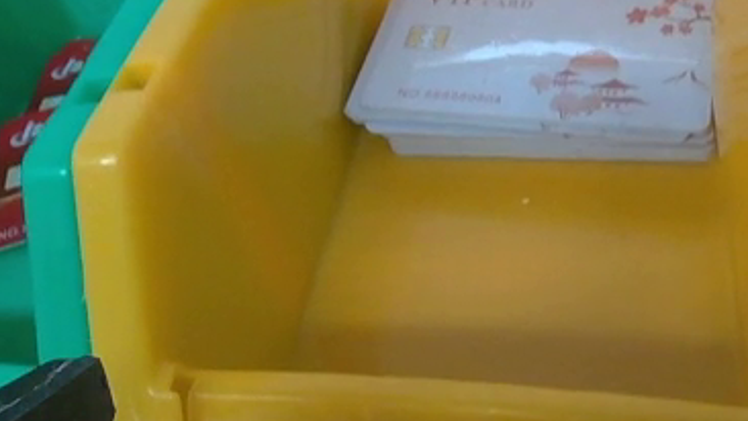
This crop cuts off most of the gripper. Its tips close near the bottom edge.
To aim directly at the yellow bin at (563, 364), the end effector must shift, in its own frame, down.
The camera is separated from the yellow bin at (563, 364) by 17.2 centimetres.
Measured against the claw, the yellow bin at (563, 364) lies right.
